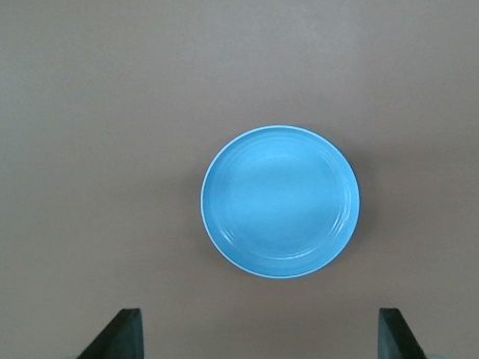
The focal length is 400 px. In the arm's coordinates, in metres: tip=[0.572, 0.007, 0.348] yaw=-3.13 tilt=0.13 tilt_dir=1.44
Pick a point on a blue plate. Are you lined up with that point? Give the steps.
Blue plate: pixel (279, 195)
Going straight down, the gripper lands at: (283, 156)
Error right in the image ≈ -0.006 m
Error up in the image ≈ -0.050 m
Image right, in the arm's axes = (cos(yaw), sin(yaw)) = (cos(-3.13), sin(-3.13)) = (-1.000, -0.012)
Image up, in the arm's axes = (-sin(yaw), cos(yaw)) = (0.012, -1.000)
Move = error right · image right + error up · image up = -0.006 · (-1.000, -0.012) + (-0.050) · (0.012, -1.000) = (0.005, 0.050) m
New position = tip + move = (0.572, 0.007) + (0.005, 0.050) = (0.577, 0.057) m
Length of the move = √(0.005² + 0.050²) = 0.050 m
Lined up (within 0.02 m)? 0.050 ≥ 0.02, so no
